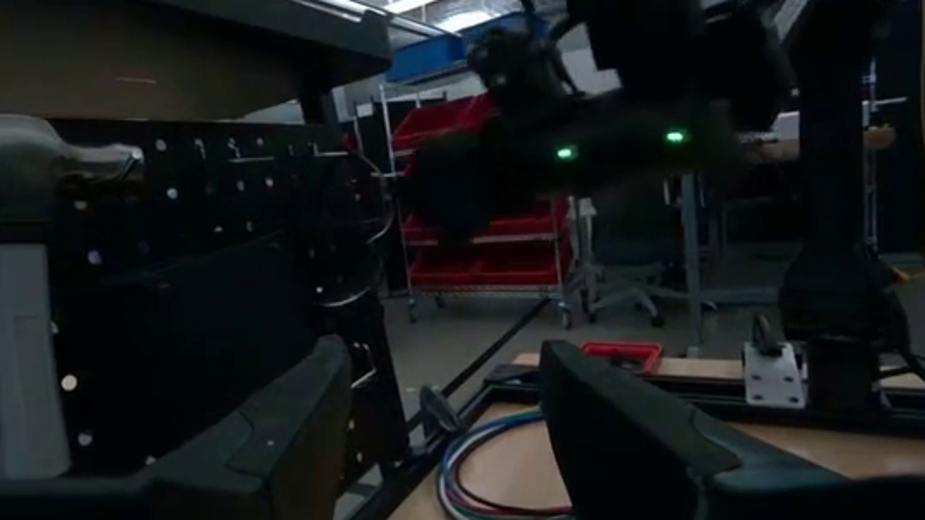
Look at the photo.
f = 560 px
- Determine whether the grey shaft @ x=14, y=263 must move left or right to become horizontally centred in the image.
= right
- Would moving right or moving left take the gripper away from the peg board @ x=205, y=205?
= right
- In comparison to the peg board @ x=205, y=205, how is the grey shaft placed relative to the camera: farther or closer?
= closer
